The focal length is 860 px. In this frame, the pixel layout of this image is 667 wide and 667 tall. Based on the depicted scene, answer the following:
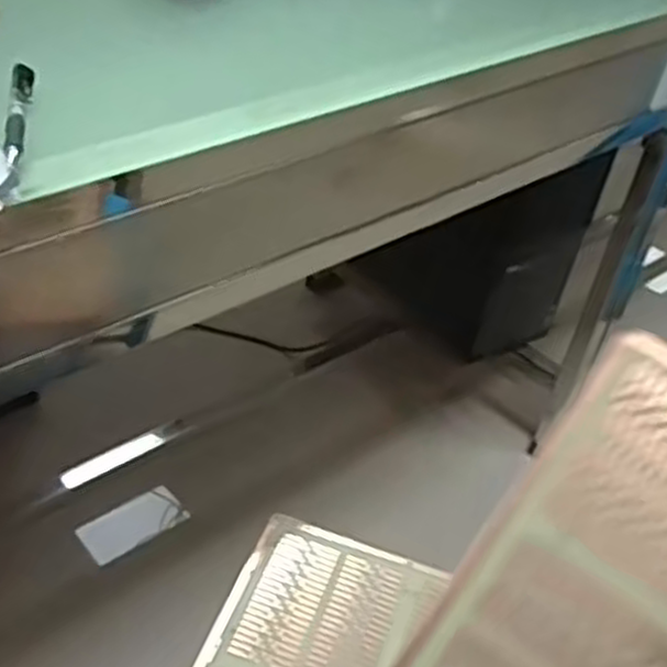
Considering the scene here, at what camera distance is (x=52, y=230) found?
0.538 meters

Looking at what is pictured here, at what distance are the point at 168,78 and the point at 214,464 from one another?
2.399 ft

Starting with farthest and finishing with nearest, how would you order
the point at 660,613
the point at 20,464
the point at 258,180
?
the point at 20,464 > the point at 258,180 > the point at 660,613

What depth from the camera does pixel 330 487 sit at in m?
1.321

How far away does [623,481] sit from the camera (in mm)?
389

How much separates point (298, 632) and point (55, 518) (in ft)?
2.407

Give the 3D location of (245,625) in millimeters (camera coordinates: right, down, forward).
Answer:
(-57, 189, 545)

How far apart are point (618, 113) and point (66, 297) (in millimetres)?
655

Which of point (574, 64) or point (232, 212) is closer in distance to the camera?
point (232, 212)

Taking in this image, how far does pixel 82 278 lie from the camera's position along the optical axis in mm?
579

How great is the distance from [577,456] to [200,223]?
1.125 ft

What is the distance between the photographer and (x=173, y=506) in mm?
1276

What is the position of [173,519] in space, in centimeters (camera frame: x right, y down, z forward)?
(-24.1, 27.9, 126.7)

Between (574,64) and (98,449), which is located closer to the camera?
(574,64)

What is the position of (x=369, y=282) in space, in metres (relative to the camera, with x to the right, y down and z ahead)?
(0.070, -0.098, 1.701)

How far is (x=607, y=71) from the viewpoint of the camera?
87.4 cm

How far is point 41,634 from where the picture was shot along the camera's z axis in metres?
1.082

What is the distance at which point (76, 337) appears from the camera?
602 millimetres

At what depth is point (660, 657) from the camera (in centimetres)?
35.6

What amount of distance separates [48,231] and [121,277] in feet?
0.256

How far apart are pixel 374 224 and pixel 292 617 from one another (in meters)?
0.351

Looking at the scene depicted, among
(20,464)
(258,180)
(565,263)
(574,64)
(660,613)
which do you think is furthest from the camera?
(565,263)
